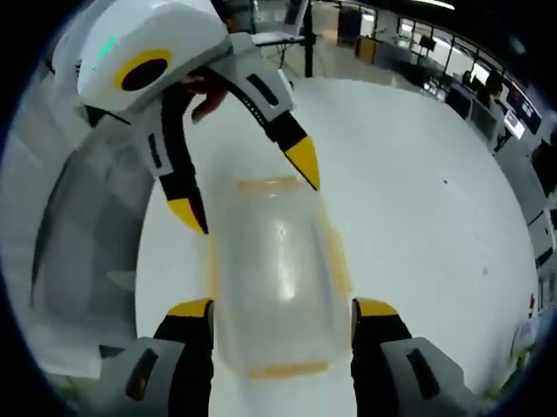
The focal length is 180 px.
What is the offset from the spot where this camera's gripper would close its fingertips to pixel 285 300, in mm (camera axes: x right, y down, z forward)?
(-7, 44, 66)

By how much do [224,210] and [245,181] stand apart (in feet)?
0.19

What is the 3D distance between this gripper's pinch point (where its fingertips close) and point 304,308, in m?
0.08

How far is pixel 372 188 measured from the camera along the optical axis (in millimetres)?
263

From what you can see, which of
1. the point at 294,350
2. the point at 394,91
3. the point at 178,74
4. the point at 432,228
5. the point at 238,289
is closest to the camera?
the point at 178,74

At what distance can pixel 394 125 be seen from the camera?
0.36m

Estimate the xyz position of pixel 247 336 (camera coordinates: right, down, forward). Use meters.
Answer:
(-0.038, 0.140, 0.173)

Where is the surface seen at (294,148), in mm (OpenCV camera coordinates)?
(9, -44, 118)

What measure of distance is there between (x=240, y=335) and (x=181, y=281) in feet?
0.34

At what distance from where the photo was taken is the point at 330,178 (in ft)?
0.90

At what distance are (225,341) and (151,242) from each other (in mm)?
184

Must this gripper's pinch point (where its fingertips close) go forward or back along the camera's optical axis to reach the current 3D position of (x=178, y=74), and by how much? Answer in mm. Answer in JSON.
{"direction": "back", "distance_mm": 58}

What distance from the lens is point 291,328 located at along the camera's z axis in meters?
0.18

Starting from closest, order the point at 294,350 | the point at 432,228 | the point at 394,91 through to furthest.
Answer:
1. the point at 294,350
2. the point at 432,228
3. the point at 394,91

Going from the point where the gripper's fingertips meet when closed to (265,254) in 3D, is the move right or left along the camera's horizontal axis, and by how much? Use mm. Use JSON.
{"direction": "left", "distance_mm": 31}

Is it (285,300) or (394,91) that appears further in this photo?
(394,91)

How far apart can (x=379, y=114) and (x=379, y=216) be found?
32.1 cm

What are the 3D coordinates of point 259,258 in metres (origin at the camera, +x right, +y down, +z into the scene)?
(-0.026, 0.055, 0.220)

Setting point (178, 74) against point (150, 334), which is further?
point (150, 334)

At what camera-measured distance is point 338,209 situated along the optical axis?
0.25 metres

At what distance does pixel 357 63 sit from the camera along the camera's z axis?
9.060 ft

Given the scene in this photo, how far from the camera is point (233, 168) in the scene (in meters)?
0.29

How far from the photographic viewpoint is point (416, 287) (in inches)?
7.26

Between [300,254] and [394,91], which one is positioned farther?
[394,91]

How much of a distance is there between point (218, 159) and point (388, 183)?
11.72 inches

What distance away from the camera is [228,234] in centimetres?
23.7

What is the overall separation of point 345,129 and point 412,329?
1.241ft
